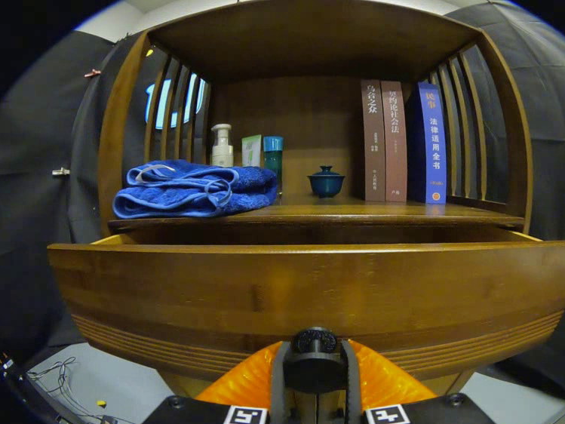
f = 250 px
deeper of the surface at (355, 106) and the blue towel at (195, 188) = the surface at (355, 106)
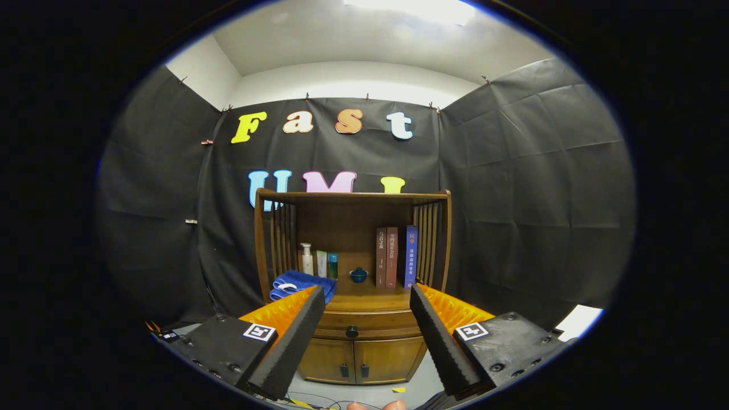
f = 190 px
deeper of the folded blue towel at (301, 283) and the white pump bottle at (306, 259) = the white pump bottle
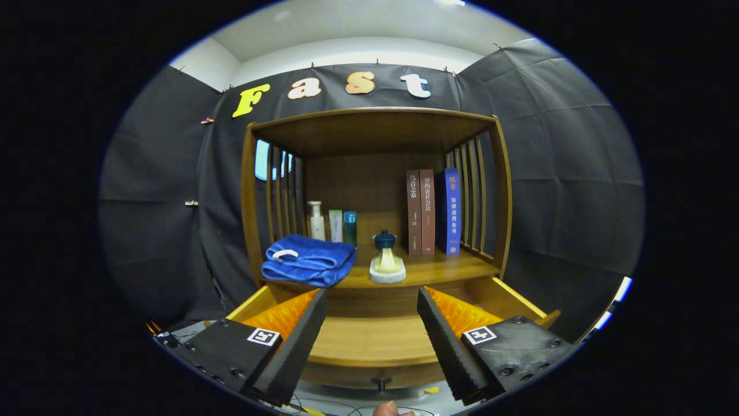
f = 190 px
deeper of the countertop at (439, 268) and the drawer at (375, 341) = the countertop
